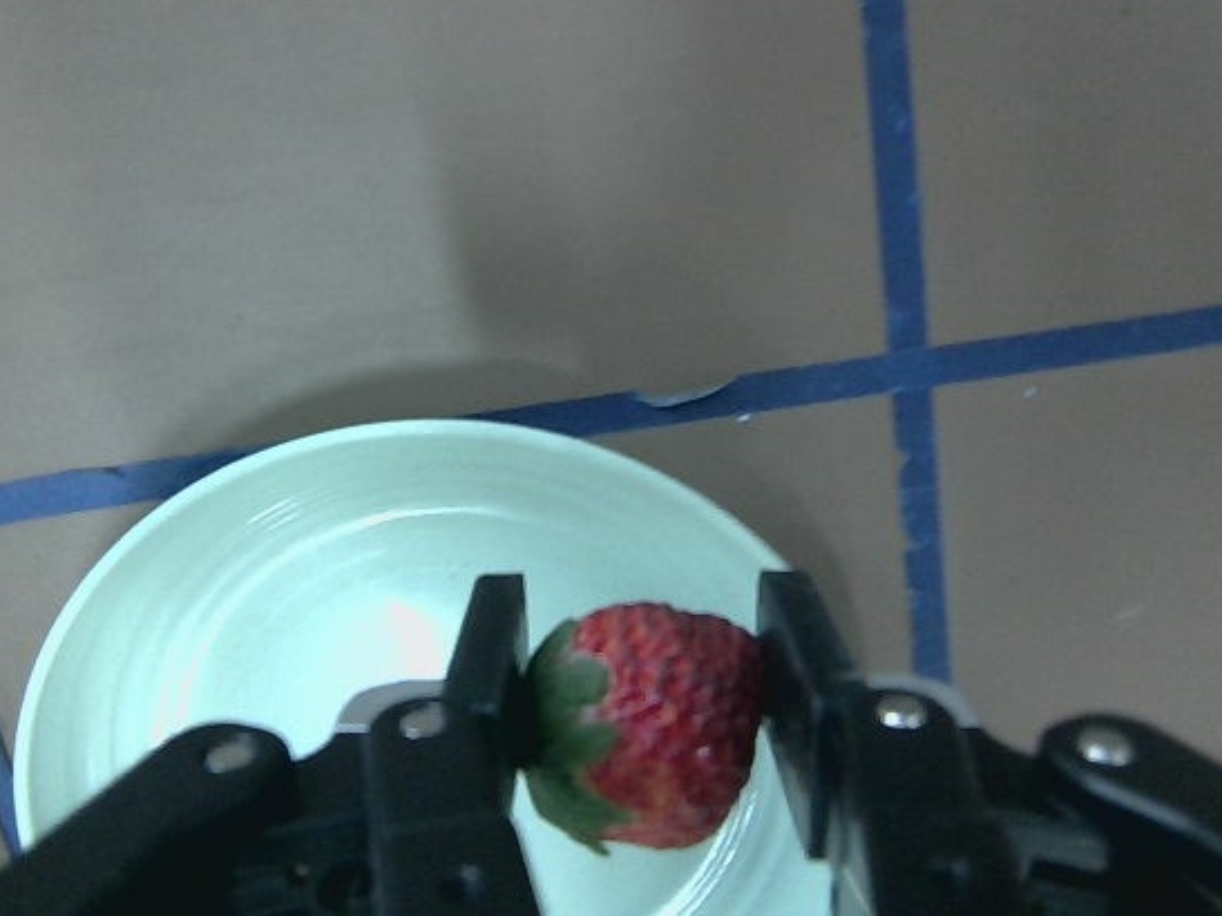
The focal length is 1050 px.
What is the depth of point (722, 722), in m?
0.135
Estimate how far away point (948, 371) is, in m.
0.243
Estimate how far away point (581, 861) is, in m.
0.268
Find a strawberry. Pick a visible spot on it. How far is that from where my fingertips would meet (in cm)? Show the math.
Where the fingertips would meet: at (642, 630), depth ~ 15.9 cm
Strawberry: at (646, 691), depth ~ 13.5 cm
Ahead = object depth - fingertip depth = 13.5 - 15.9 = -2.4 cm
Right of the fingertips ~ -0.1 cm
Down from the fingertips ~ 0.2 cm
Distance = sqrt(ahead**2 + right**2 + down**2) = sqrt((-2.4)**2 + (-0.1)**2 + 0.2**2) = 2.4 cm
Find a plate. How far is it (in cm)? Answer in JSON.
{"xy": [298, 581], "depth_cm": 24.0}
